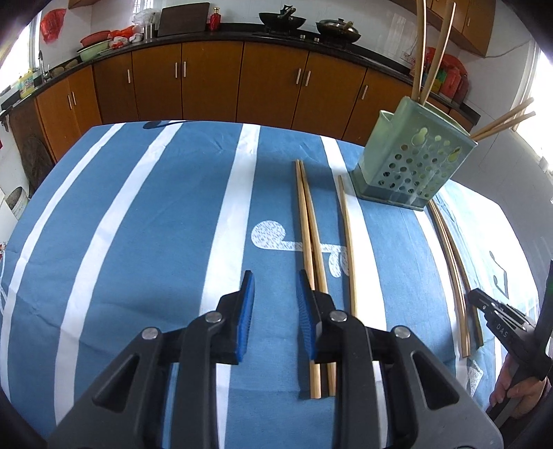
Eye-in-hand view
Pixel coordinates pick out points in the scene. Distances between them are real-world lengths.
Let me check the distance from point (347, 84) to point (314, 179). Answer in a sentence. It's about 118.1 cm.
What's the distance to point (433, 297) from the camera position? Tell me briefly. Close to 17.6 cm.
How far into the scene is point (376, 230), counting from the camera? Answer in a sentence. I'd estimate 22.2 cm.
Taking point (140, 128) as the reference, how far behind it is point (377, 113) in depth? Tell me briefly. by 88.9 cm
Estimate the camera's range to point (314, 179). Answer in a sentence. It's roughly 25.5 cm from the lens.
How much distance lies between point (376, 230) and point (370, 158), point to point? Tell me briefly. Best guess: 8.7 cm.
Can you tell how far point (347, 84) is from the camera? Tell me briefly. Depth: 103.1 cm.
How far is point (370, 158) from me, looking through this camera? Tell me briefly. About 22.9 cm from the camera.
